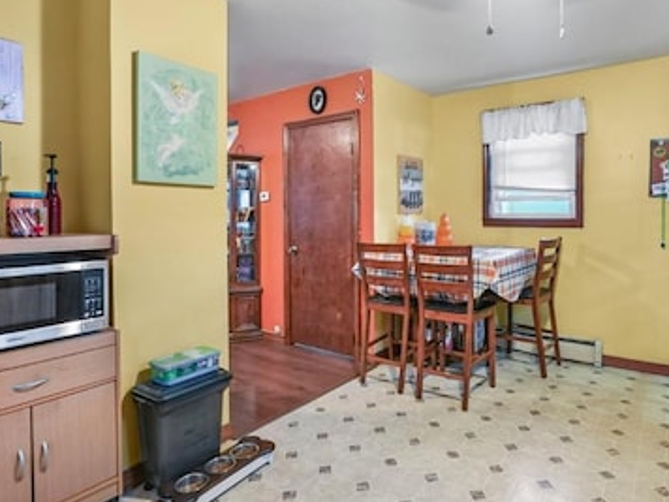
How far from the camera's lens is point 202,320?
8.23ft

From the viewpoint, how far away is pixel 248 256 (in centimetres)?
464

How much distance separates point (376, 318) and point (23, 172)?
8.60 feet

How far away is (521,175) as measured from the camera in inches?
153

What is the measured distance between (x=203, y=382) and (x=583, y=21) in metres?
2.93

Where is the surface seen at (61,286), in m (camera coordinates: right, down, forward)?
(-1.05, 0.13, 1.91)

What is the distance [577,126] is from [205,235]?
9.85 feet

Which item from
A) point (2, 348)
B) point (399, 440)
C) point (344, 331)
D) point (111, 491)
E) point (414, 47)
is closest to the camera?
point (2, 348)

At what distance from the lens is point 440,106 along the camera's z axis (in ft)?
14.1

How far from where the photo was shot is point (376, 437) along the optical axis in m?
2.59

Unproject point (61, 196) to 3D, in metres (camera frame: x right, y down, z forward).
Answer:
(-1.28, -0.28, 2.29)

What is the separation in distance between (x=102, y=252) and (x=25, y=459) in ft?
2.57

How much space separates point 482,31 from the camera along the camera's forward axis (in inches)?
108

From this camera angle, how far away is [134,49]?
212 cm

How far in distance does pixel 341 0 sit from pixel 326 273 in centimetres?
227

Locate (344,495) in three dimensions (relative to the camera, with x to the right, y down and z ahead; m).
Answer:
(0.07, 1.06, 2.09)

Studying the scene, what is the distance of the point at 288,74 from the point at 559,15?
6.98 ft

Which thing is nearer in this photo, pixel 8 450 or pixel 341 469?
pixel 8 450

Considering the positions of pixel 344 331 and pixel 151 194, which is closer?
pixel 151 194

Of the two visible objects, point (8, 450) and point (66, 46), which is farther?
point (66, 46)

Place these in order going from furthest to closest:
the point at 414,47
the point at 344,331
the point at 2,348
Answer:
the point at 344,331
the point at 414,47
the point at 2,348

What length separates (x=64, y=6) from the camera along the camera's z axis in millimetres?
2231

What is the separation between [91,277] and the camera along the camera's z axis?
1969 mm
